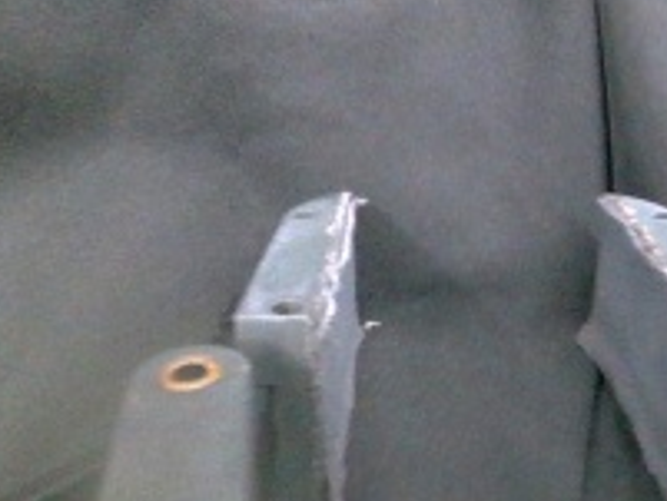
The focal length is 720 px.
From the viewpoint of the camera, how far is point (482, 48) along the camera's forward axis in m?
0.162

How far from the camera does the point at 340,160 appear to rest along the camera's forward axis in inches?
5.76

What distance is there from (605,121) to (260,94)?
77 mm

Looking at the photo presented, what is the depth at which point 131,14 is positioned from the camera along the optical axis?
0.513 feet

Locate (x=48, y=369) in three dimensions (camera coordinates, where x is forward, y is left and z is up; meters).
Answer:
(0.123, 0.046, -0.019)

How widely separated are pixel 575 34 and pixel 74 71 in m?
0.111

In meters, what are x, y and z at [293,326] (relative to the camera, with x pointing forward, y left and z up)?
(0.074, 0.004, -0.008)

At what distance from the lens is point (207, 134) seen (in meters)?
0.151

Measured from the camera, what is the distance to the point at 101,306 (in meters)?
0.128

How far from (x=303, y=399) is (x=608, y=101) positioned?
0.115 metres

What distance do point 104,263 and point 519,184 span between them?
0.268ft

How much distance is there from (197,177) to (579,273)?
0.078m

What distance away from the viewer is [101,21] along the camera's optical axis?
0.510 ft

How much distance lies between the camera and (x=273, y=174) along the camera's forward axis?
0.146 meters

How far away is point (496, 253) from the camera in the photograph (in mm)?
138

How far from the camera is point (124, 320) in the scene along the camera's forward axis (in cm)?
12.5

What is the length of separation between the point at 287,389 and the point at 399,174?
0.075 metres

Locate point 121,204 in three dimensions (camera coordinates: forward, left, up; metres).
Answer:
(0.143, 0.040, 0.009)
